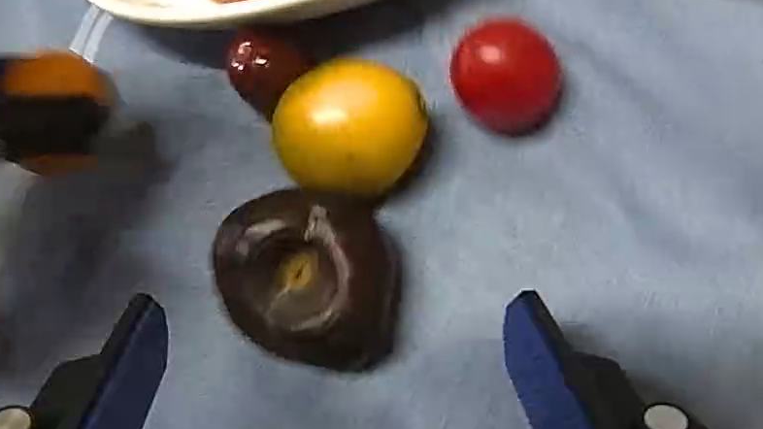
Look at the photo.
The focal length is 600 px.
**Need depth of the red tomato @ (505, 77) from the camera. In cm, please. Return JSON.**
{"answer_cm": 14.9}

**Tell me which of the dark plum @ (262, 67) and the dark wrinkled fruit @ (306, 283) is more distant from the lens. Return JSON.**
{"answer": "dark plum"}

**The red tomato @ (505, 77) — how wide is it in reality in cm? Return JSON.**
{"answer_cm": 3.0}

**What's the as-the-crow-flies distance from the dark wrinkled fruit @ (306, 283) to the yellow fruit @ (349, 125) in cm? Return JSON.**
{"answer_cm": 4.0}

